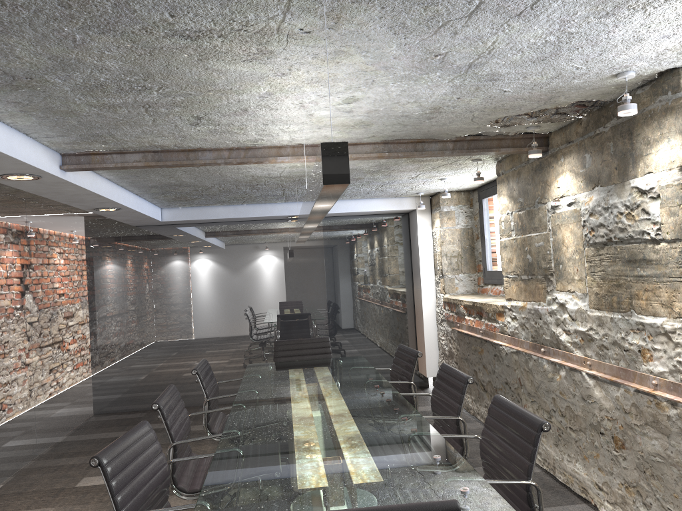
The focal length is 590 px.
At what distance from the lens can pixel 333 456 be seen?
2.20m

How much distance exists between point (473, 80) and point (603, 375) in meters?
1.64

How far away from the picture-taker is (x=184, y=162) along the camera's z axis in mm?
3380

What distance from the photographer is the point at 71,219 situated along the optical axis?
19.8ft

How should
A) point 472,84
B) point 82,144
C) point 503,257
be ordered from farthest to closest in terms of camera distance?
1. point 503,257
2. point 82,144
3. point 472,84

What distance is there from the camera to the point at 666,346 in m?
2.57

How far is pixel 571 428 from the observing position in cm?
347

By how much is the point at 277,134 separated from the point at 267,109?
1.65ft

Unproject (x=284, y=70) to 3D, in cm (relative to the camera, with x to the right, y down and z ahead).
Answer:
(-21, -68, 218)

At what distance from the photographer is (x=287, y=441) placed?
7.99ft

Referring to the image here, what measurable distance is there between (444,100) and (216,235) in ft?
14.1

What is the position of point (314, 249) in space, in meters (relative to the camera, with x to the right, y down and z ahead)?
(-0.30, -0.06, 6.67)

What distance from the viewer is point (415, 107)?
280cm

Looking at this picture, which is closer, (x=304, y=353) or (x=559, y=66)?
(x=559, y=66)

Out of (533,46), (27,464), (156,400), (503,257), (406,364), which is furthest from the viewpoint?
(27,464)

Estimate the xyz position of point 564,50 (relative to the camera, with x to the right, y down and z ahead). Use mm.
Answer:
(813, -745, 2148)

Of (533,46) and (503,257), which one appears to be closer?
(533,46)

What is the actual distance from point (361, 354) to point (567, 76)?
4661 millimetres

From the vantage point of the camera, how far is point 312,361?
456cm

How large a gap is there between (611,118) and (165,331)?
5.07m

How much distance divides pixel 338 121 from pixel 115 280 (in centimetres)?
435

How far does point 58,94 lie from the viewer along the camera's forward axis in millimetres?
2293

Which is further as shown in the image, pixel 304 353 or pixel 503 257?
pixel 304 353
